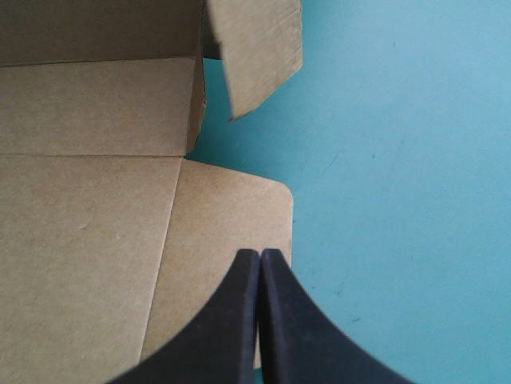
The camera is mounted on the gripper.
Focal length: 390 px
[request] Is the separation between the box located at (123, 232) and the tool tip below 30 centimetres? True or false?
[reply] True
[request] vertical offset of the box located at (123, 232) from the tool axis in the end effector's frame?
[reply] Down by 7.7 centimetres
